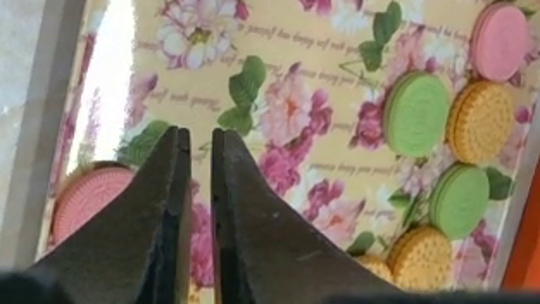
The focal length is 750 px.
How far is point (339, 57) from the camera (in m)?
0.36
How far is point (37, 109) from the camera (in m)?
0.28
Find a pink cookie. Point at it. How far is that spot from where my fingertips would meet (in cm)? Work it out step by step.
Where the fingertips would meet: pixel (200, 145), depth ≈ 14.9 cm
Pink cookie: pixel (501, 31), depth ≈ 41.6 cm
Ahead = object depth − fingertip depth = 41.6 − 14.9 = 26.7 cm
Right of the fingertips ≈ 16.8 cm
Down from the fingertips ≈ -2.9 cm
Straight-line distance = √(ahead² + right² + down²) = √(26.7² + 16.8² + (-2.9)²) = 31.7 cm
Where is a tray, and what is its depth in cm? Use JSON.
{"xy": [261, 18], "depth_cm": 32.7}
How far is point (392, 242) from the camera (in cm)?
40.9
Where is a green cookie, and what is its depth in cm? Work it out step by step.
Pixel: (414, 113)
Opposite edges: (416, 73), (416, 156)
Span in the image = 156 − 73 = 83 px
Physical span ≈ 4.5 cm
Distance from the camera = focal length × physical span ÷ span in the image = 750 × 4.5 ÷ 83 = 40.7 cm
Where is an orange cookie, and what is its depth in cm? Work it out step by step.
Pixel: (480, 125)
Opposite edges: (468, 163), (494, 84)
Span in the image = √((494 − 468)² + (163 − 84)²) = 83 px
Physical span ≈ 4.6 cm
Distance from the camera = focal length × physical span ÷ span in the image = 750 × 4.6 ÷ 83 = 41.6 cm
